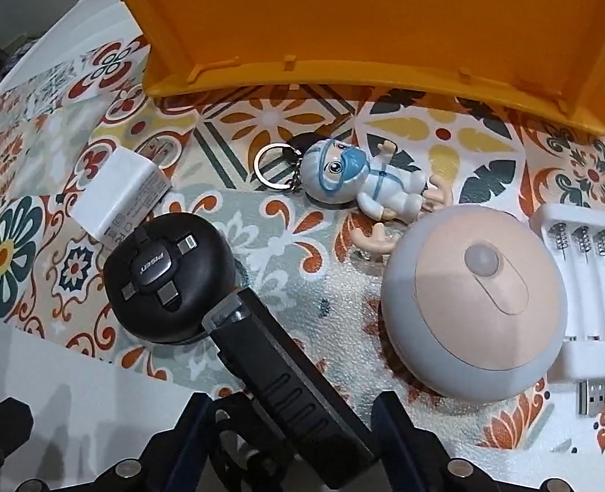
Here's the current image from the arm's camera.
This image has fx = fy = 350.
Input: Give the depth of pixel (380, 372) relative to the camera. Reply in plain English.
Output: Pixel (380, 372) appears at a camera distance of 12.3 cm.
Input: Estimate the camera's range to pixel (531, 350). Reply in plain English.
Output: The z-distance from the camera to pixel (531, 350) is 9.1 cm.
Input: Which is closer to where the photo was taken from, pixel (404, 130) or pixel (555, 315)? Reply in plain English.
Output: From the camera's viewpoint, the closer of pixel (404, 130) and pixel (555, 315) is pixel (555, 315).
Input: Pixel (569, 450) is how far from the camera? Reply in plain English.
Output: Relative to the camera, pixel (569, 450) sits at a depth of 9.5 cm.
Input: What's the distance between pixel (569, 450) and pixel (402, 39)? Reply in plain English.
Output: Straight-line distance, pixel (569, 450) to pixel (402, 39): 20.4 cm.
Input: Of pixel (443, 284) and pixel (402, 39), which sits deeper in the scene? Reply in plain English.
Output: In this photo, of pixel (443, 284) and pixel (402, 39), the more distant one is pixel (402, 39).
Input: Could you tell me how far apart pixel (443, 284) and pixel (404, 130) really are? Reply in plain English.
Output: The distance separating pixel (443, 284) and pixel (404, 130) is roughly 10.0 cm.
